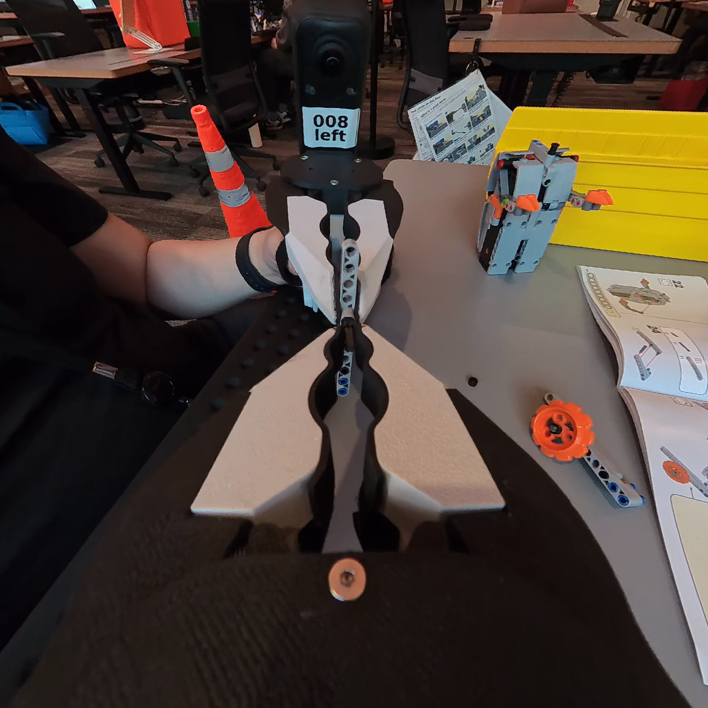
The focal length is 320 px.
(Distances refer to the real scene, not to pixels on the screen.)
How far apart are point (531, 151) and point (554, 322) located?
166mm

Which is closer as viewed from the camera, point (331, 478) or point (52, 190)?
point (331, 478)

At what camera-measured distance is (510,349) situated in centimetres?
30.0

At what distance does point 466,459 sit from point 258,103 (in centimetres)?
282.9

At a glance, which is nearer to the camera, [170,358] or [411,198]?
[170,358]

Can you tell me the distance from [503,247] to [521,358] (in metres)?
0.133

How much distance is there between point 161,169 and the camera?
8.431ft

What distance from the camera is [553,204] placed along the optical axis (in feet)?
1.048

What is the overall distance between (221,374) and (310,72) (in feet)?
0.702

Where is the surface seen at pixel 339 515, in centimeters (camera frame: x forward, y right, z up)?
(20.8, -1.0, -10.5)

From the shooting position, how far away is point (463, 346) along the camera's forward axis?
11.96 inches

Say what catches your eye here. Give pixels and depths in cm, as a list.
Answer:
- yellow bin (633,180): 33.6 cm

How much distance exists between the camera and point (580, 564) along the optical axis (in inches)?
2.18

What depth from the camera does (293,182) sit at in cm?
21.9

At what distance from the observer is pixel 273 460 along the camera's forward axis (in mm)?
74

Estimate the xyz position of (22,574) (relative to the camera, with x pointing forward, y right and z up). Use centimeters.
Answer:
(19.2, -20.0, -13.3)

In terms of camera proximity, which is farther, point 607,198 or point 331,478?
point 607,198

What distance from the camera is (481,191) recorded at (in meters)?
0.532
